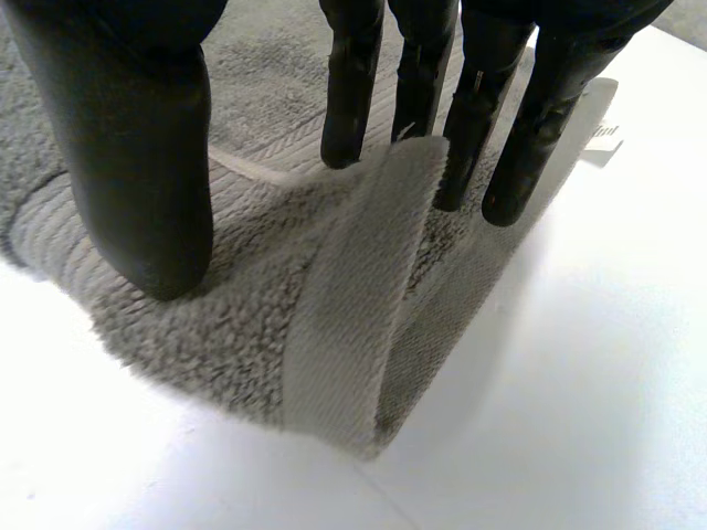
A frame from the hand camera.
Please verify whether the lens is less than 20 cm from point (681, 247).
nope
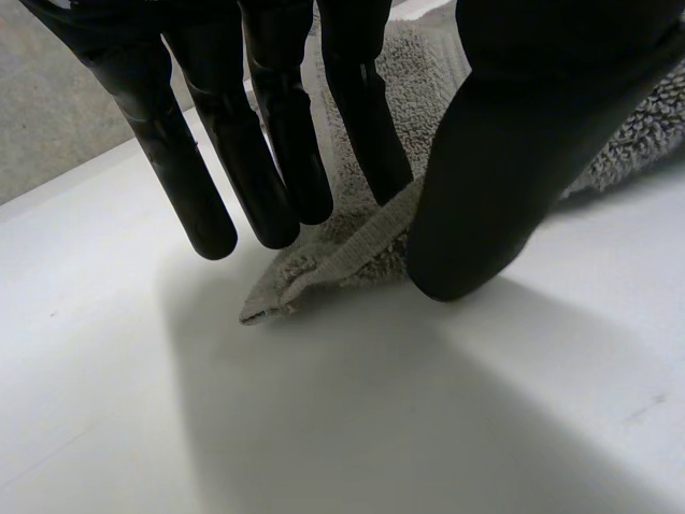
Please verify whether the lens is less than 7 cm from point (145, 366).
nope
